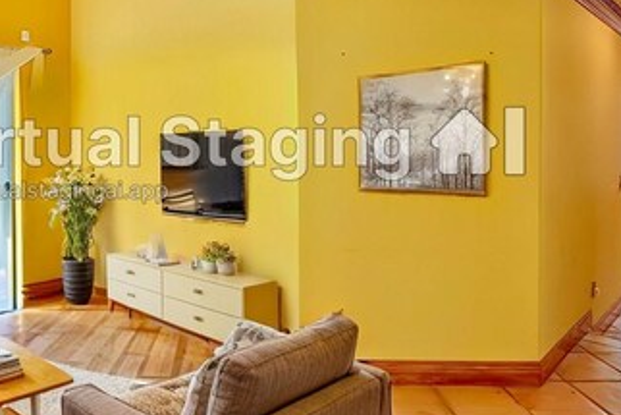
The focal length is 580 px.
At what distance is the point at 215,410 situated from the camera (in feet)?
5.68

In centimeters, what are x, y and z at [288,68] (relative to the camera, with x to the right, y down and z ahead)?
(-16, -95, 392)

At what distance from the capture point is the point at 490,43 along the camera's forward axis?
361cm

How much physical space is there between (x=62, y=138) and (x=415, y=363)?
389 cm

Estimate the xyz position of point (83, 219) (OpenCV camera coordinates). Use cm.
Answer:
(-210, 11, 518)

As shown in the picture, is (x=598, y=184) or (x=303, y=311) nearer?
(x=303, y=311)

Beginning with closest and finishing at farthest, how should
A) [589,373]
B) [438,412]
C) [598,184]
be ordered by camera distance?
[438,412] → [589,373] → [598,184]

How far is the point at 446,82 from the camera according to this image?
362 cm

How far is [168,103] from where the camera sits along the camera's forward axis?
4.79 m

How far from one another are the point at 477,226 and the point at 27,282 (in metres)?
4.05

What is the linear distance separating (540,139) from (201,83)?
2459 millimetres

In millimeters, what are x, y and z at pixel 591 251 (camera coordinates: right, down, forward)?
(2051, 302, 4756)

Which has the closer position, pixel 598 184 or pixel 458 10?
pixel 458 10

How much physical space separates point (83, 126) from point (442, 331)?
382 centimetres

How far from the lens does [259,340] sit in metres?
2.17

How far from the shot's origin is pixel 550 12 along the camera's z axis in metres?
3.72

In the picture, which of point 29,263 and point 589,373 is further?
point 29,263

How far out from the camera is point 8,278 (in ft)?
17.2

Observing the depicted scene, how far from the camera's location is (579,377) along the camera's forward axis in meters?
4.04

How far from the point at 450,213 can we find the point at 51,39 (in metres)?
4.08

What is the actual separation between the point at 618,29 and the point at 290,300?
12.0ft

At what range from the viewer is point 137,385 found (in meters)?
3.64

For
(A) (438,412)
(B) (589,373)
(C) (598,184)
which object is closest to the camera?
(A) (438,412)
